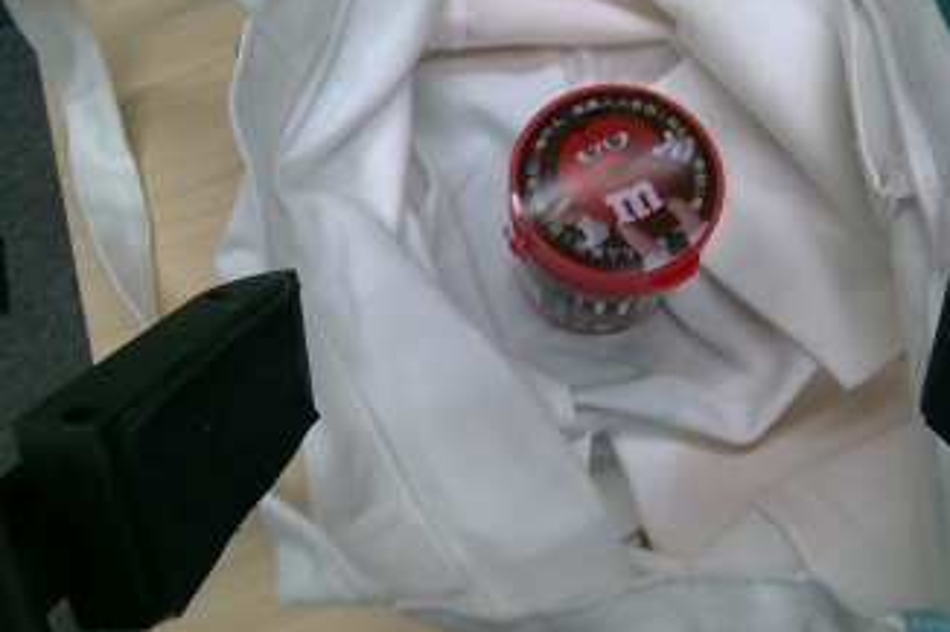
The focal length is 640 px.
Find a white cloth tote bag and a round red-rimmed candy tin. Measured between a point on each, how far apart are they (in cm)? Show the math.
White cloth tote bag: at (680, 479), depth ≈ 21.7 cm
Round red-rimmed candy tin: at (616, 190), depth ≈ 18.3 cm
Difference across the image ≈ 9.7 cm
Depth difference = 21.7 − 18.3 = 3.4 cm
Straight-line distance = √(difference across the image² + depth difference²) = √(9.7² + 3.4²) = 10.3 cm
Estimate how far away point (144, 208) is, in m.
0.269
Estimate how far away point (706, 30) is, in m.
0.246
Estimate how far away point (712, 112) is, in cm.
27.2
